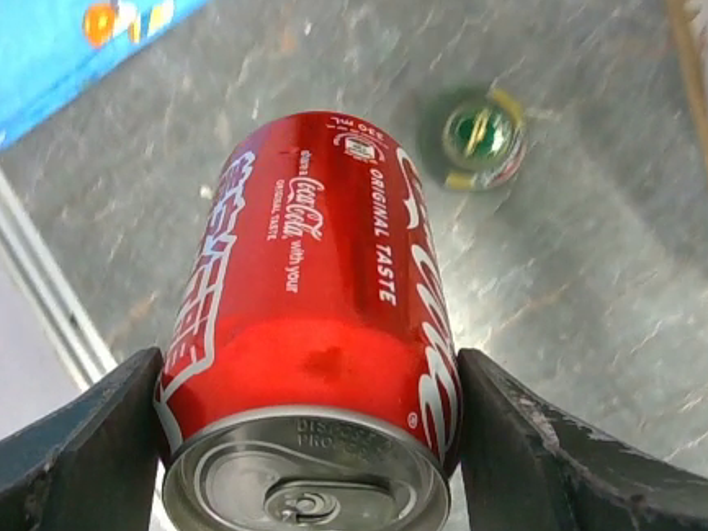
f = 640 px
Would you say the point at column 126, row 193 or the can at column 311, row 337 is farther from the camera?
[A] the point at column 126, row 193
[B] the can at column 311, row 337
A

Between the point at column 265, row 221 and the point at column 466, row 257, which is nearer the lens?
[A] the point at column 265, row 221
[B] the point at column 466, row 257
A

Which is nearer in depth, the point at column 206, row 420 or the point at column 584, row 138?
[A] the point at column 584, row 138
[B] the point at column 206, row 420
B

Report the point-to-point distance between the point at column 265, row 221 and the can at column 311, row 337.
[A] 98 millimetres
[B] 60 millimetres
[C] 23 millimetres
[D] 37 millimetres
D

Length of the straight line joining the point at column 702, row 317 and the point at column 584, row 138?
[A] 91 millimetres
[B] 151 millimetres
B

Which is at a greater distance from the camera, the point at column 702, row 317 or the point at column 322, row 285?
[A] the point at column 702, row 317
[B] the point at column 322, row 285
A

